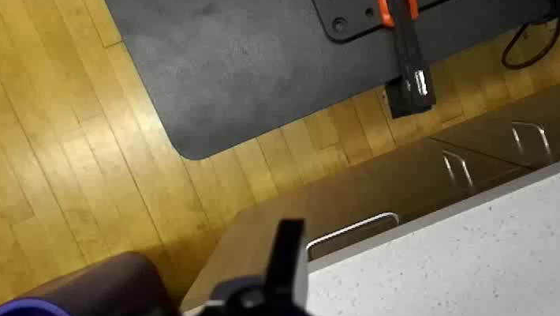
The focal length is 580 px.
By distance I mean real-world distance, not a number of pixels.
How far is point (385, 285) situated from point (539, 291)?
13.4 cm

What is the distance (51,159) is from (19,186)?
0.311 feet

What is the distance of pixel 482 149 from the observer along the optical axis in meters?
0.770

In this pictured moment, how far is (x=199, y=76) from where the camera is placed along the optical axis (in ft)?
1.535

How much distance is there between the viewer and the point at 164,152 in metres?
1.355

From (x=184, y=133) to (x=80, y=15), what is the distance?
968 mm

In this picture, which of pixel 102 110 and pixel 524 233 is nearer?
pixel 524 233

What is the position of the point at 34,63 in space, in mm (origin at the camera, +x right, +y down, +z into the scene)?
(-531, -205, 1345)

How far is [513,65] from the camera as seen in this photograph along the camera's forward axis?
1191 millimetres

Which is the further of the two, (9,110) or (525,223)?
(9,110)

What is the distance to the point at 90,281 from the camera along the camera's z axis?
1079 mm

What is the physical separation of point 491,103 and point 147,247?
2.850 feet

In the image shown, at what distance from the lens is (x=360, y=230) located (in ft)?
1.848

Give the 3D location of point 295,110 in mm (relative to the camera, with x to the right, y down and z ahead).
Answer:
(13, -38, 470)

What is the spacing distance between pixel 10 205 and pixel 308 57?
112.5cm

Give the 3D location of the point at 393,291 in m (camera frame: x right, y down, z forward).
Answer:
(0.095, 0.112, 0.473)

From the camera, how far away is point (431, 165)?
79.8cm

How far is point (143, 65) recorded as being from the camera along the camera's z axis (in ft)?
1.535

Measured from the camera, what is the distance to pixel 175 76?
46.8 centimetres

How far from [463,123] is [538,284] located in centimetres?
82.0
